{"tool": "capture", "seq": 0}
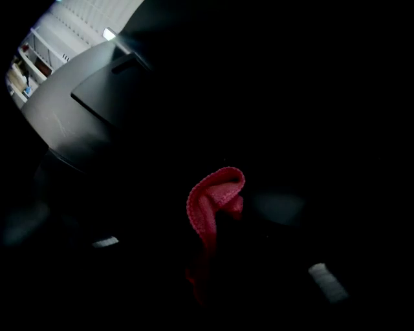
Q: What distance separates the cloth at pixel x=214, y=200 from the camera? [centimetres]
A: Approximately 9.5 centimeters.
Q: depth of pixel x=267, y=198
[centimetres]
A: Approximately 16.8 centimeters.
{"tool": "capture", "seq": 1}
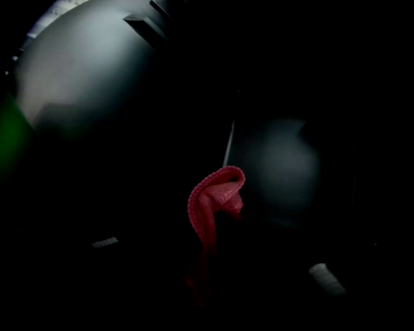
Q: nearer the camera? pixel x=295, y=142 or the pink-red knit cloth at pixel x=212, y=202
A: The pink-red knit cloth at pixel x=212, y=202.
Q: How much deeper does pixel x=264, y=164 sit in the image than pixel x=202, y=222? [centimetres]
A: Approximately 9.3 centimeters.
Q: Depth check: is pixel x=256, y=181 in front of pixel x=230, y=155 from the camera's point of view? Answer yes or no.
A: Yes.
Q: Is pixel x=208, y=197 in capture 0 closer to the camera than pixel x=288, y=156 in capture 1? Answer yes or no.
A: Yes.
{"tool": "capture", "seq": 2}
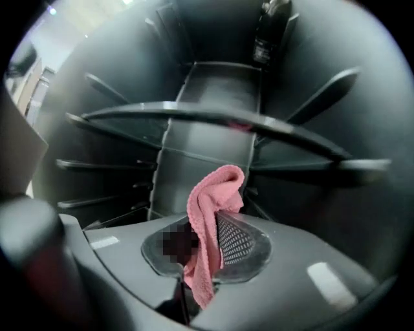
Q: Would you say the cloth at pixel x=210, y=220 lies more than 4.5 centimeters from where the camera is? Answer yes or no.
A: Yes.
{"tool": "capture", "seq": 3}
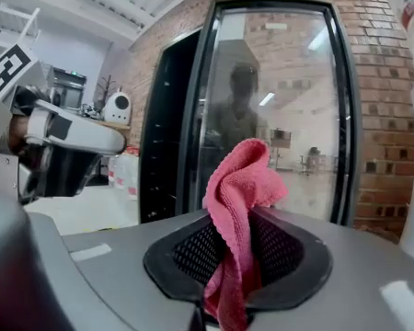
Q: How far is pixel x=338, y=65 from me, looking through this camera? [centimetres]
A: Approximately 16.4 centimeters.
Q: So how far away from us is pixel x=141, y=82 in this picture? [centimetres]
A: Approximately 153.1 centimeters.
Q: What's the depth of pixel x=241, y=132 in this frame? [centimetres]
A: Approximately 28.8 centimeters.
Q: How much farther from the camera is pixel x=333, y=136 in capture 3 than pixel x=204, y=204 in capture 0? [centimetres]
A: 11.0 centimeters.
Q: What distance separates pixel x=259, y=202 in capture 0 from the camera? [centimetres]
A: Approximately 17.3 centimeters.
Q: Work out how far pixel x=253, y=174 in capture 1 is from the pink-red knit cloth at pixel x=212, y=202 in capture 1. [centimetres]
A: Approximately 12.7 centimeters.
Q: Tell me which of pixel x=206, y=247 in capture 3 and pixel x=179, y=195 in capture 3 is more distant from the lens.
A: Pixel x=179, y=195 in capture 3.
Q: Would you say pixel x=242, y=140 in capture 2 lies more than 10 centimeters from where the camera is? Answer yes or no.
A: Yes.
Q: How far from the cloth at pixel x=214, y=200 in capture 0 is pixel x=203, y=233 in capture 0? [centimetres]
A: Approximately 3.3 centimeters.
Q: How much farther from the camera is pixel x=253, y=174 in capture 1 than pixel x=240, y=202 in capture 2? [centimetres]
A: 7.6 centimeters.
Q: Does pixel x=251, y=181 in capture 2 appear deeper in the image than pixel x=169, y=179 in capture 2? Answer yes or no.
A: No.
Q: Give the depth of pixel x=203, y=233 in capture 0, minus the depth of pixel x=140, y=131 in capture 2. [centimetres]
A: -14.6 centimeters.
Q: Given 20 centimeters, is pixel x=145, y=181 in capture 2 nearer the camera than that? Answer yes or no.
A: No.
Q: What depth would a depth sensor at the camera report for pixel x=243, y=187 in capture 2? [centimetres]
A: Approximately 27.3 centimeters.
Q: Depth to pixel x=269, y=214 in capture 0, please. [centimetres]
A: Approximately 15.5 centimeters.
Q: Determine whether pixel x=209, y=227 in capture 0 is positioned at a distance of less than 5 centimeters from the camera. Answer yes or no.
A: No.
